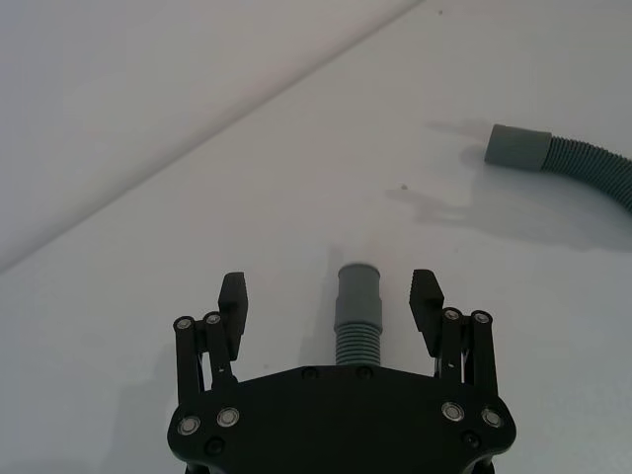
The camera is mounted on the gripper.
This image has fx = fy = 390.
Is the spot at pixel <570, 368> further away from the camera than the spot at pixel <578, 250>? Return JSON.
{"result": false}

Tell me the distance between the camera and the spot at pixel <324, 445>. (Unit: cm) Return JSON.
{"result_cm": 8.7}

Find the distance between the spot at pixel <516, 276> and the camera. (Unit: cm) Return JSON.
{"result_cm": 22.7}

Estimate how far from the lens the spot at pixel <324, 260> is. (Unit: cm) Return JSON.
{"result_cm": 23.2}

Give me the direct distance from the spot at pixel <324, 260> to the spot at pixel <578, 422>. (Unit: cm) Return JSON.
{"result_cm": 14.9}

